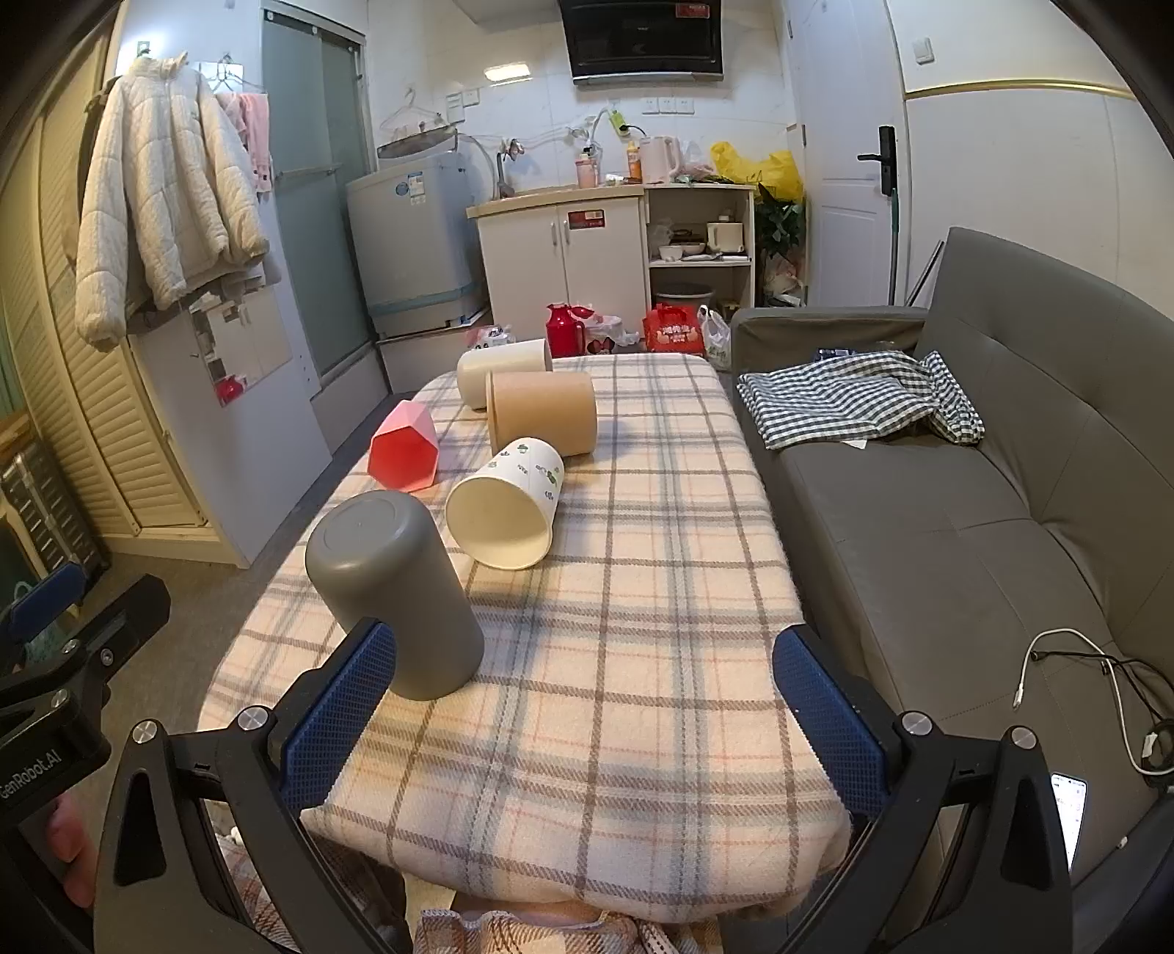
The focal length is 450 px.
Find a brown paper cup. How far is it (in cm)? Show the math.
Pixel: (548, 405)
Endpoints: (487, 414), (595, 415)
Apparent size = √((595 − 487)² + (415 − 414)²) = 108 px
Real size ≈ 8.9 cm
Distance from the camera = focal length × real size / apparent size = 450 × 8.9 / 108 = 37.1 cm
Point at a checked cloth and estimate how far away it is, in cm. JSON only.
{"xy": [621, 759], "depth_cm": 19.1}
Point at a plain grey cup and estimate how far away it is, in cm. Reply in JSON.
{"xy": [376, 558], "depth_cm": 17.9}
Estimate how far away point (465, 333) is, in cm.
190.0
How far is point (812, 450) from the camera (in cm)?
74.0
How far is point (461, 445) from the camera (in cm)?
45.8
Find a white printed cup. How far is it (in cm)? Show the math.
Pixel: (499, 514)
Endpoints: (451, 491), (554, 511)
Apparent size = √((554 − 451)² + (511 − 491)²) = 105 px
Real size ≈ 6.8 cm
Distance from the camera = focal length × real size / apparent size = 450 × 6.8 / 105 = 29.1 cm
